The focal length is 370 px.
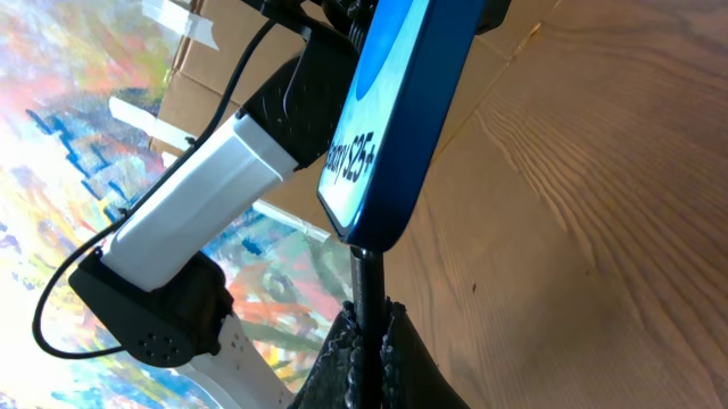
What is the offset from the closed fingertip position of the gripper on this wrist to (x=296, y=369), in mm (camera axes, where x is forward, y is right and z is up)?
(1263, -237, -582)

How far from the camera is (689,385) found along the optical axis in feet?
0.863

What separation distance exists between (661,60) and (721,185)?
0.629 feet

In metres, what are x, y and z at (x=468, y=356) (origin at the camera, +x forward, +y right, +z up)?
(0.473, 0.138, -0.198)

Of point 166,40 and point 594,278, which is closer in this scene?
point 594,278

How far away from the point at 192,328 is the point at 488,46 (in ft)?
2.412

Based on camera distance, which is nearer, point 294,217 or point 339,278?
point 294,217

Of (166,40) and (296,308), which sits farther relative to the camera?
(296,308)

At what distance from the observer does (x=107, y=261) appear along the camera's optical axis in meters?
0.282

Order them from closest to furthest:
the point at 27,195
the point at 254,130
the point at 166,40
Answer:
1. the point at 254,130
2. the point at 166,40
3. the point at 27,195

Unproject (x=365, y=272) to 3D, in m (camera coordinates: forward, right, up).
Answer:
(0.085, 0.001, -0.016)

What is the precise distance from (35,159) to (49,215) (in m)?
0.174

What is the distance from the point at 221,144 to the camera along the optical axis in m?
0.239

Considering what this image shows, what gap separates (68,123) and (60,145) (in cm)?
7.5

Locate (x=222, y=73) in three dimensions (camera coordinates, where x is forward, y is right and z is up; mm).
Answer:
(830, -312, 293)

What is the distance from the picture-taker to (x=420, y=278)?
672 millimetres

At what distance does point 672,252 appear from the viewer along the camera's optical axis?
0.314 meters

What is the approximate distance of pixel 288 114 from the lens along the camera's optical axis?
0.747 feet

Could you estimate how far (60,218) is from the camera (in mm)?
1043

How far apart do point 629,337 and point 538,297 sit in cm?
10.9

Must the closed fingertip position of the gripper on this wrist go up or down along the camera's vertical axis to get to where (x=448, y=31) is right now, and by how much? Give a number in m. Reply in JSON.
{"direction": "up", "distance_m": 0.059}

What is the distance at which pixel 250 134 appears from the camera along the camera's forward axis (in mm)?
234

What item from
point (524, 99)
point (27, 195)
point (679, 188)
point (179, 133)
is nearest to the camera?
point (679, 188)

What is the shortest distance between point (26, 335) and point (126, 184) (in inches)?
31.56

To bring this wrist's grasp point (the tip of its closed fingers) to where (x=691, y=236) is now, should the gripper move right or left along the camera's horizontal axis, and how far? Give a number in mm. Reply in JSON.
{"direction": "right", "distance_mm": 278}

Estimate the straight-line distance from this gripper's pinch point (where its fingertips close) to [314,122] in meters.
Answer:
0.162

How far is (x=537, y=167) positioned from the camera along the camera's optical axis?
1.724ft
